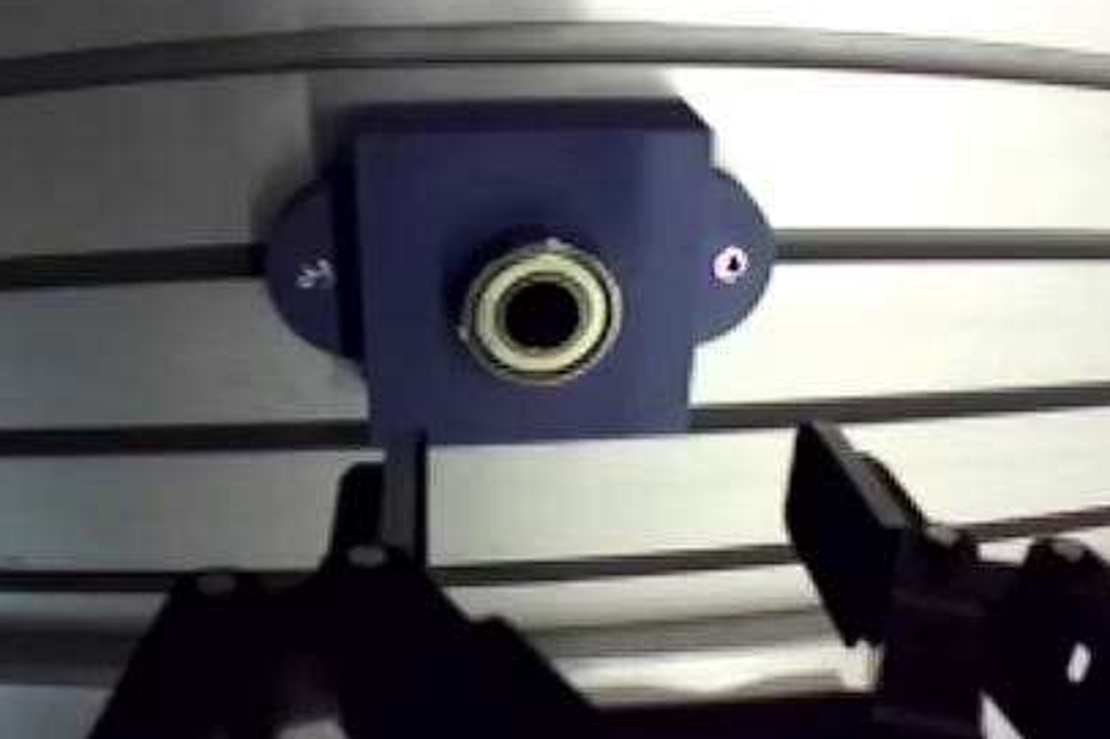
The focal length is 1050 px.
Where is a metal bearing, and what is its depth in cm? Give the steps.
Position in the image: (541, 301)
Edge pixels: (488, 368), (596, 260)
Size in pixels = √((596 - 488)² + (368 - 260)²) = 153 px
Physical size ≈ 3.2 cm
Distance from the camera = focal length × physical size / size in pixels = 1050 × 3.2 / 153 = 22.0 cm
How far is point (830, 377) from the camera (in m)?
0.27
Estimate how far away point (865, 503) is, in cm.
14.2
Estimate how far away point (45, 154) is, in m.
0.23
